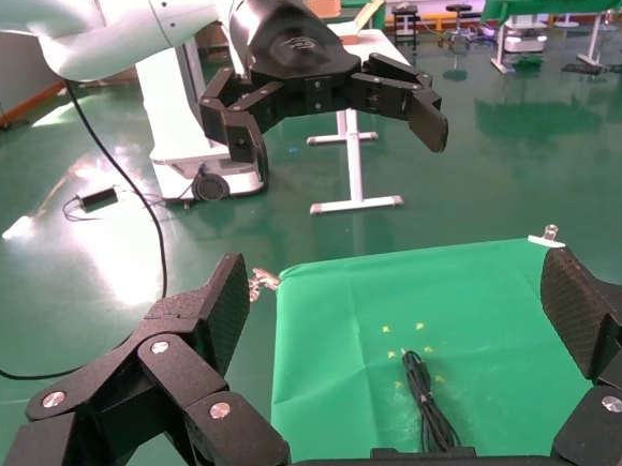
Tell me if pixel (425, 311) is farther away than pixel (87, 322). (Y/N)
N
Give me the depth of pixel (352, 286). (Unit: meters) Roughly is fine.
around 0.89 metres
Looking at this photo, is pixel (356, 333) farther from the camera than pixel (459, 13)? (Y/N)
N
